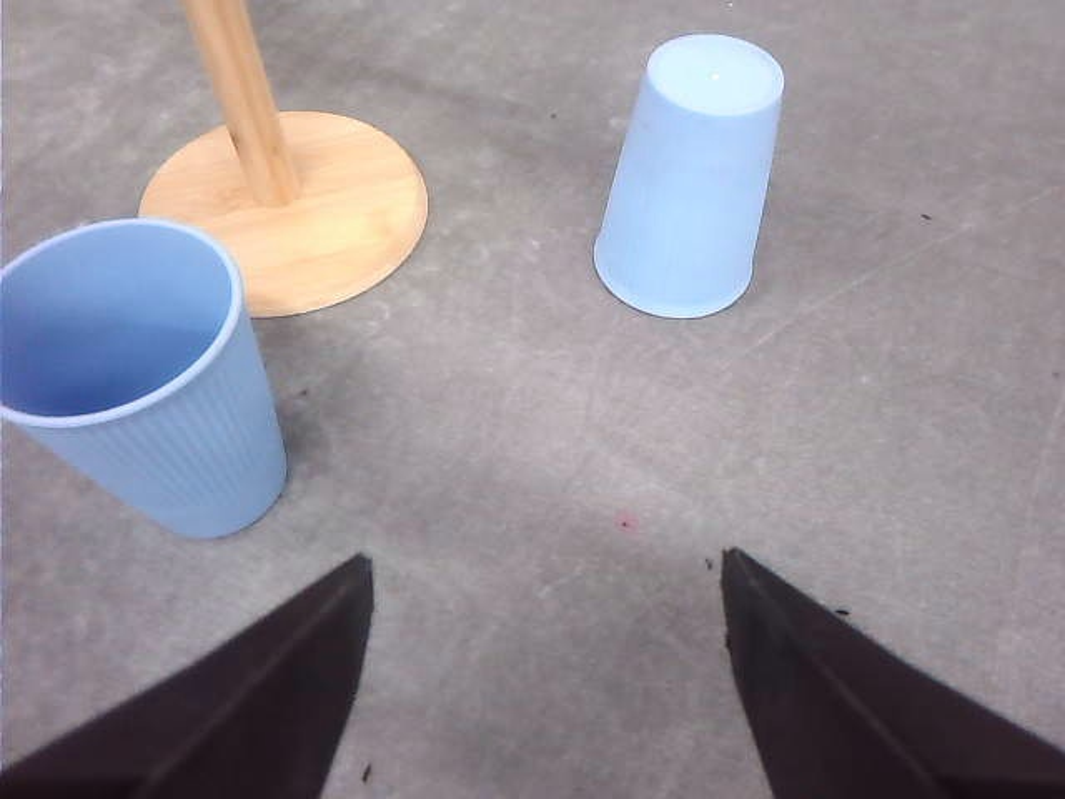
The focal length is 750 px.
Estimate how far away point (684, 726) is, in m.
0.269
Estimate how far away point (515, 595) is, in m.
0.294
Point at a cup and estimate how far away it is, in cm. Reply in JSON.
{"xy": [135, 373], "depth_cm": 28.9}
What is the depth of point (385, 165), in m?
0.417
